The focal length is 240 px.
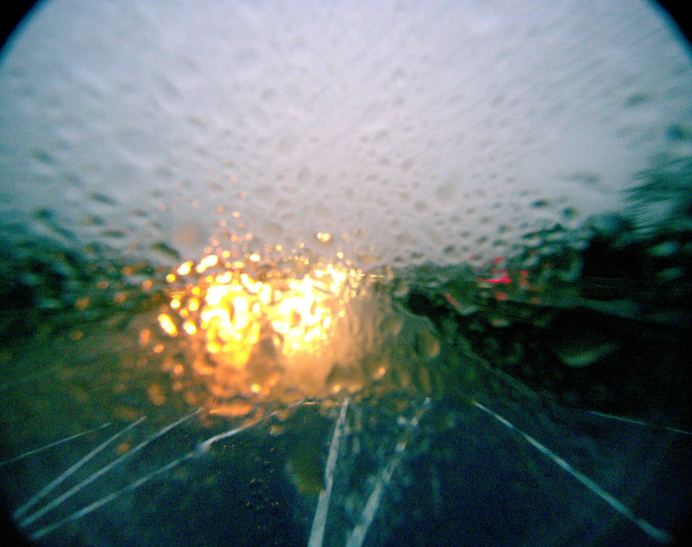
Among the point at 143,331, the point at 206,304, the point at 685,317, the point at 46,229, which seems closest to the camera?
the point at 685,317

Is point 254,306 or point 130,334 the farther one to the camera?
point 254,306

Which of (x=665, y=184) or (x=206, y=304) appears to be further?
(x=665, y=184)

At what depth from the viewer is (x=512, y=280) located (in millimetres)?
15997

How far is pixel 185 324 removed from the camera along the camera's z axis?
8.96 meters

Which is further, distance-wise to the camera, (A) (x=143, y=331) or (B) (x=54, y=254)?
(B) (x=54, y=254)

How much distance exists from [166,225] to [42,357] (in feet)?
45.7

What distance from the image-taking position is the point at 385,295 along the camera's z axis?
1733 centimetres

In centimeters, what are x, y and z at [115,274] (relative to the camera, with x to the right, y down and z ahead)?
(-6428, -48, 6730)

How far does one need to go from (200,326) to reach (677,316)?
10638 mm

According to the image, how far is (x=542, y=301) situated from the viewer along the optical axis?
449 centimetres

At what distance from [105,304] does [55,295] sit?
1208 inches

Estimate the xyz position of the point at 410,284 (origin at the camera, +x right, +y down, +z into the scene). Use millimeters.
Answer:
(3937, 537, 15249)

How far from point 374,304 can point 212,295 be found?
18.7m

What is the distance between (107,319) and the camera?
10.4 metres

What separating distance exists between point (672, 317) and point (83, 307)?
15.9 meters

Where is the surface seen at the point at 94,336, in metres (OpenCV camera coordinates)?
(-7.70, 1.84, 7.41)

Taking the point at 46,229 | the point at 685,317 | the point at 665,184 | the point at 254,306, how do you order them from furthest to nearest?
1. the point at 46,229
2. the point at 665,184
3. the point at 254,306
4. the point at 685,317

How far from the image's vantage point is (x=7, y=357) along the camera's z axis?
5.61 meters

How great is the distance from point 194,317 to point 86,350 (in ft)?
14.4

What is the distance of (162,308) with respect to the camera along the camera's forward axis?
1373 centimetres

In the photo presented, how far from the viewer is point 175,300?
1584 cm

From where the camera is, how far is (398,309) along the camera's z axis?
10.6 m
